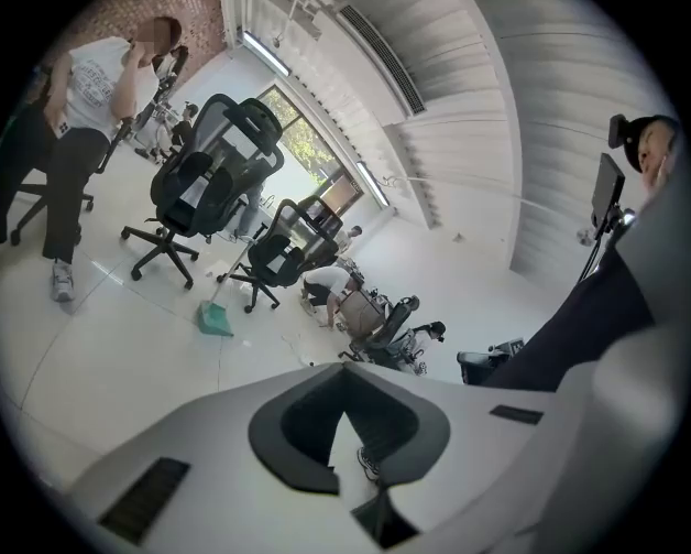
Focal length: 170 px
Q1. Is the gap between the camera and the spot at (x=458, y=262) smaller than 9.1 m?
A1. Yes.

Q2. I want to know how far the spot at (x=440, y=210) is from the camera. [metres]
A2. 4.07 m.

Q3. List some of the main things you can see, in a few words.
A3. Office chairs, people, dustpan, window, ceiling lights

Q4. Now determine: the spot at (x=277, y=343) or the dustpan at pixel (x=216, y=318), which is farther from the camera?
A4. The spot at (x=277, y=343).

Q5. Could you estimate how far the spot at (x=339, y=345) is from the camera (metres)?
A5. 3.07 m.

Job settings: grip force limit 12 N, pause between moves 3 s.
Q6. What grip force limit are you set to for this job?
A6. 12 N

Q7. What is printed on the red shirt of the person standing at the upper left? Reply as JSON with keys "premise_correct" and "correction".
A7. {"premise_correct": false, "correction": "The shirt of the person at the upper left is white, not red, and has dark printing on it."}

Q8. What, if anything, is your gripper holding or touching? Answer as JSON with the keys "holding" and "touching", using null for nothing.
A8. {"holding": null, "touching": null}

